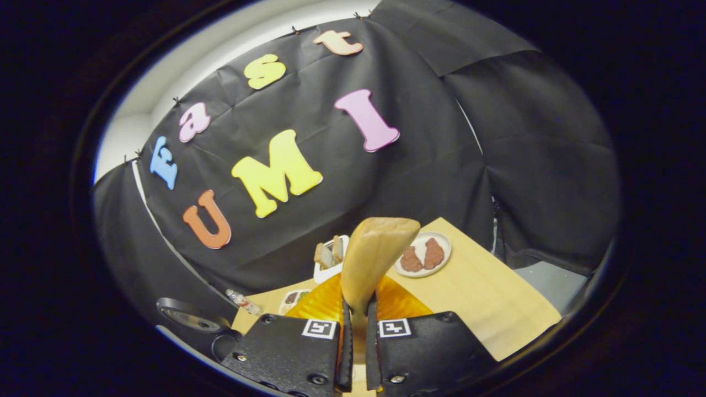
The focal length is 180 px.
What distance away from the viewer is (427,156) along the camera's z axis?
2.334 ft

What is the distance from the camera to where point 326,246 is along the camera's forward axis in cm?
57.7

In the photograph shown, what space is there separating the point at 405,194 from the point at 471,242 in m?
0.368

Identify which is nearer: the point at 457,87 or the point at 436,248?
the point at 436,248

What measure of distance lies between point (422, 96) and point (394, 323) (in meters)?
0.897

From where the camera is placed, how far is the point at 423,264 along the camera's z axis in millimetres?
478

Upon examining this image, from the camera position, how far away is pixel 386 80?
2.025 feet

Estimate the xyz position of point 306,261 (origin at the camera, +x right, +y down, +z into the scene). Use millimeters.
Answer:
(-235, 327, 784)

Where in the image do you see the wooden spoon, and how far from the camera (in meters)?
(374,253), 0.081 meters

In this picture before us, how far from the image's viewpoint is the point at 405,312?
81mm

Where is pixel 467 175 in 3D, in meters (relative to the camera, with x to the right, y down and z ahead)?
(0.553, -0.148, 0.740)

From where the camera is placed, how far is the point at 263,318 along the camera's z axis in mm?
61

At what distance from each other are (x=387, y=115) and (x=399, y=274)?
2.272 feet

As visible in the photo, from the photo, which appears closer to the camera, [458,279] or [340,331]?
[340,331]

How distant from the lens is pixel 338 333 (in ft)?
0.198

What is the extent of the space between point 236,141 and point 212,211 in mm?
405

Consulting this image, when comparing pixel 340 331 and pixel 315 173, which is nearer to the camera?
pixel 340 331

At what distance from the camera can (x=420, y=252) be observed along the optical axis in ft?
1.752
